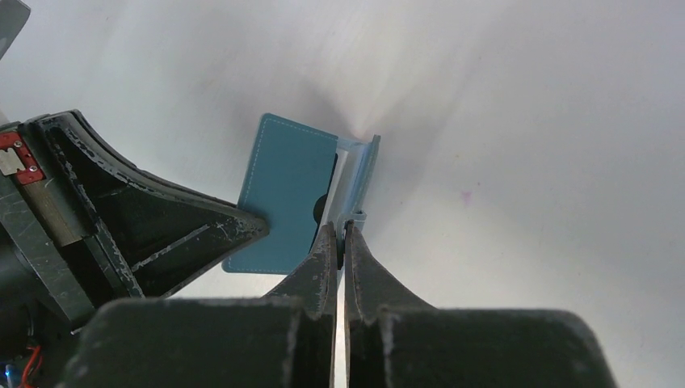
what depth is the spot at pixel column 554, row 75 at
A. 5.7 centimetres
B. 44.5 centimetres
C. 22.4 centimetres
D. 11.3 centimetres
C
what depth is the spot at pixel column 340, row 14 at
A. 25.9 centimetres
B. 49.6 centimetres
A
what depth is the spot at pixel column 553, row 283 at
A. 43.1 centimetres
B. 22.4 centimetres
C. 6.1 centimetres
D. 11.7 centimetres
B
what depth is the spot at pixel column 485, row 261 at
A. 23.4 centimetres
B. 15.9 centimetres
A
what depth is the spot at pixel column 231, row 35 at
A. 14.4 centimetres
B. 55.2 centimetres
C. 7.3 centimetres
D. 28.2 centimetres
D
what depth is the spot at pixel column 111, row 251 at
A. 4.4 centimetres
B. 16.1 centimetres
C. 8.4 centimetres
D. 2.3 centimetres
B
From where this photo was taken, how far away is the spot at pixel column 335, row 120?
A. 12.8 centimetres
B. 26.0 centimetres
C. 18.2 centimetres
B
